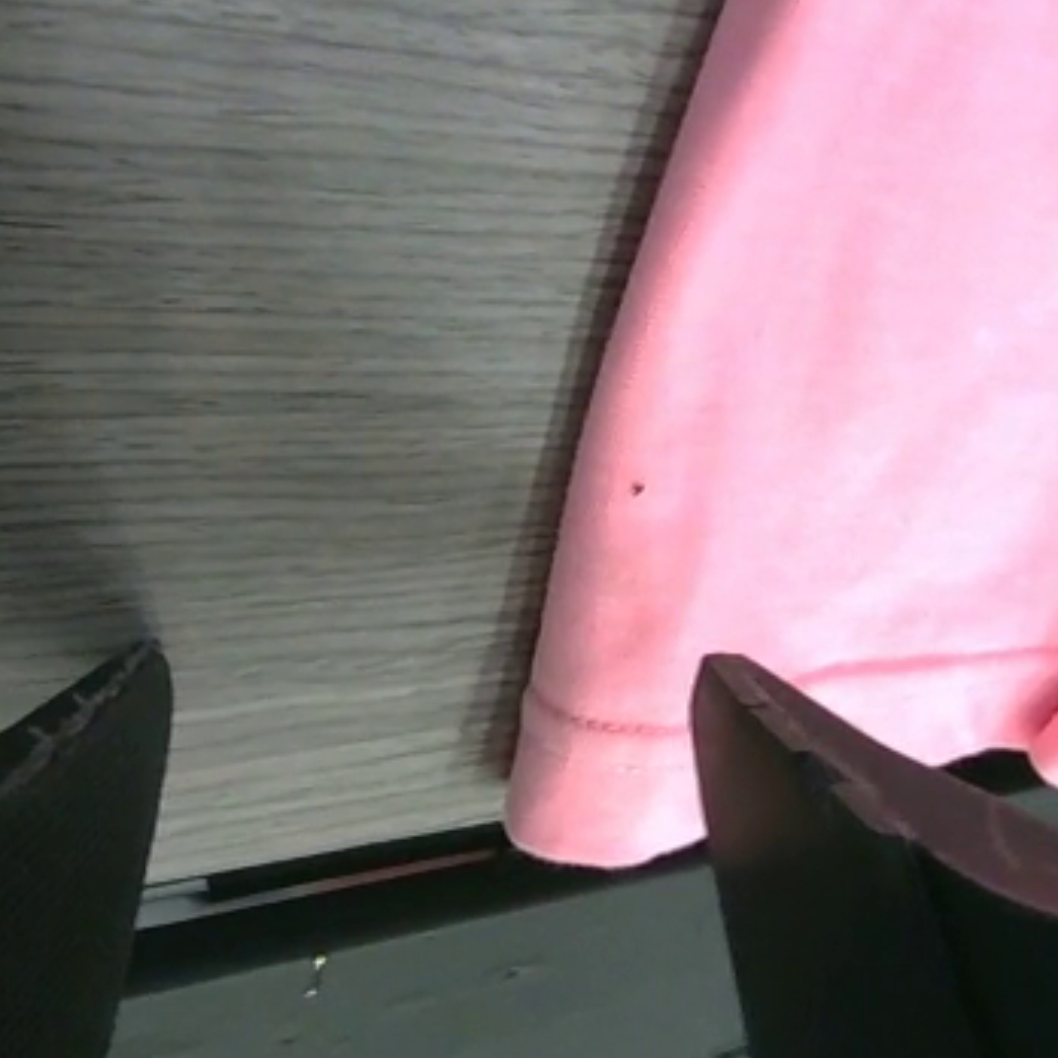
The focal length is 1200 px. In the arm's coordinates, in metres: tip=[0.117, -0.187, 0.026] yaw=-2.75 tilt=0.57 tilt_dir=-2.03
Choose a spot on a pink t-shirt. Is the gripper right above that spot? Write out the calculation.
Pink t-shirt: at (1019, 360)
Going straight down, the gripper lands at: (385, 613)
Offset right in the picture: about 0.113 m
Offset up in the picture: about 0.018 m
Picture right, in the arm's axes = (cos(yaw), sin(yaw)) = (cos(-2.75), sin(-2.75)) = (-0.924, -0.382)
Picture up, in the arm's axes = (-sin(yaw), cos(yaw)) = (0.382, -0.924)
Move = offset right * picture right + offset up * picture up = 0.113 * (-0.924, -0.382) + 0.018 * (0.382, -0.924) = (-0.098, -0.060) m
Target = tip + move = (0.117, -0.187) + (-0.098, -0.060) = (0.019, -0.247) m
Distance to move = sqrt((-0.098)^2 + (-0.060)^2) = 0.115 m
Lined up (within 0.02 m)? 0.115 >= 0.02, so no
